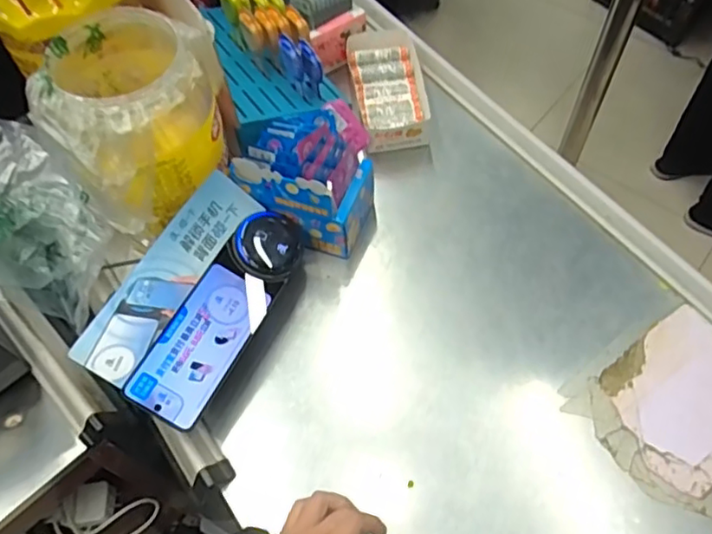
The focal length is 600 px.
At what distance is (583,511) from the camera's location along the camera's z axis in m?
0.544

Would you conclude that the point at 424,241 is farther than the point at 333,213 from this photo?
Yes

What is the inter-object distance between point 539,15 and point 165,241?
6.507ft

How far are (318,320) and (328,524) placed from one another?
220mm

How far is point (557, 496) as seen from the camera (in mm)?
549

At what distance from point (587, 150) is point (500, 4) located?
26.11 inches

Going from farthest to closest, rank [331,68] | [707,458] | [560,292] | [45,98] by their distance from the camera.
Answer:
[331,68] > [560,292] > [707,458] > [45,98]

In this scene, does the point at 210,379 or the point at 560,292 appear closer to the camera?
the point at 210,379

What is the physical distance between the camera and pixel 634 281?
66.2 centimetres

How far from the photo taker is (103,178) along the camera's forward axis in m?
0.494

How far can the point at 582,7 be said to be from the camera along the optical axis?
209.3cm

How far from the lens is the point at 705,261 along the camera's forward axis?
164.1 centimetres

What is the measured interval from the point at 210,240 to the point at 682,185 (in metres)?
1.540

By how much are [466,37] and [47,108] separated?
2048 mm

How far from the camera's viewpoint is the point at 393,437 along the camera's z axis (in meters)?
0.584

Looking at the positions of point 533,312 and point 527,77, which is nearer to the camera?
point 533,312

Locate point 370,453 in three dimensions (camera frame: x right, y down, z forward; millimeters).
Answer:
(14, 180, 580)

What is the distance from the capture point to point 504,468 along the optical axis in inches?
22.19

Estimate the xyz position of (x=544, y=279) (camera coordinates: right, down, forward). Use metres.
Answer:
(0.208, 0.014, 0.667)

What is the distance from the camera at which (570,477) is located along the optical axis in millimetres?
556

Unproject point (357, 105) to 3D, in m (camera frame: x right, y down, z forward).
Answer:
(0.002, -0.210, 0.783)

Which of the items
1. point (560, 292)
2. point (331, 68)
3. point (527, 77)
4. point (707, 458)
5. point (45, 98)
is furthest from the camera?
point (527, 77)

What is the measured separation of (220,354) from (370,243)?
22.3cm
